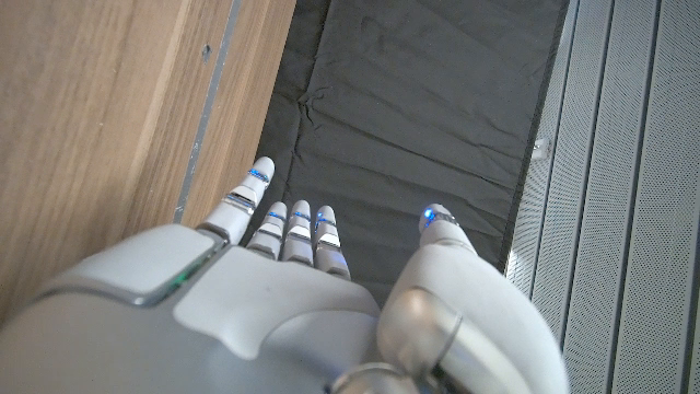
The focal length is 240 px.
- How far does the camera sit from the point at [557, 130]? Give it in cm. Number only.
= 146.1
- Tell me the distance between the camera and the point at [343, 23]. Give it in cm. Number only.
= 66.4
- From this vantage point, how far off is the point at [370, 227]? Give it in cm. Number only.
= 69.0
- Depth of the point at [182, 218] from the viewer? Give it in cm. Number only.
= 26.0
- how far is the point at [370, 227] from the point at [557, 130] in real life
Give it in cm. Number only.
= 150.6
